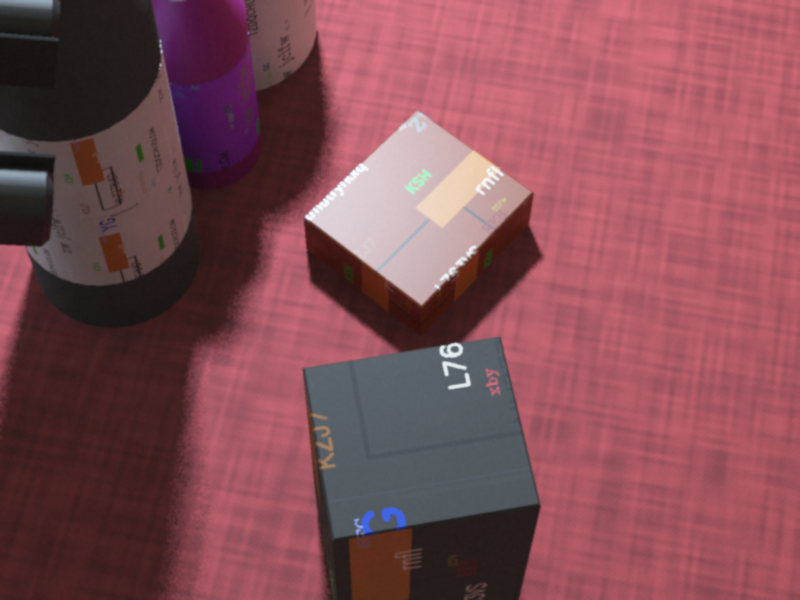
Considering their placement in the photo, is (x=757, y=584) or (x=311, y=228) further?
(x=311, y=228)

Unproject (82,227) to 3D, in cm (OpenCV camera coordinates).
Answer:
(-12.8, -2.9, 65.4)

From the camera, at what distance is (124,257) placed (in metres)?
0.68

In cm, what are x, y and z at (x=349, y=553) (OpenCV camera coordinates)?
(-1.8, 8.8, 56.4)

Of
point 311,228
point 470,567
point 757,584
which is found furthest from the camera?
point 311,228

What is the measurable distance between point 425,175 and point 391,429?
0.645ft

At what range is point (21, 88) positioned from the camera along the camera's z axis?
1.871 ft

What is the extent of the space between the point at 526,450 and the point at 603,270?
19.9 cm

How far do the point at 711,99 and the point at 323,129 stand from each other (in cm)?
19.1

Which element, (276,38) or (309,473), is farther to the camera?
(276,38)

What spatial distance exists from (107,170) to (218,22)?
9.2 cm

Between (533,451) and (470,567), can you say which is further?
(533,451)

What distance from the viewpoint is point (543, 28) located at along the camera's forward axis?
814 millimetres

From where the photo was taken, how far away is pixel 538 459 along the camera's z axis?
2.306 ft

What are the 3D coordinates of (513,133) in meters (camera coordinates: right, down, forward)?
(0.055, -0.080, 0.783)

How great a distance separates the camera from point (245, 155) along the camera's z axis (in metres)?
0.76

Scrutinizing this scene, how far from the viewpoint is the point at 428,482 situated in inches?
22.07

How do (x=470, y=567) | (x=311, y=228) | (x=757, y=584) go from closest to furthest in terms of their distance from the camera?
(x=470, y=567) < (x=757, y=584) < (x=311, y=228)

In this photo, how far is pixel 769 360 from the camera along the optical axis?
72.7 cm

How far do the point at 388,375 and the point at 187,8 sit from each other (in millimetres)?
189

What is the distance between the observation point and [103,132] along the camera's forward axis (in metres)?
0.60

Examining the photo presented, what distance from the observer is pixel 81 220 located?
649 mm

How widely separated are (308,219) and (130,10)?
17.4 cm
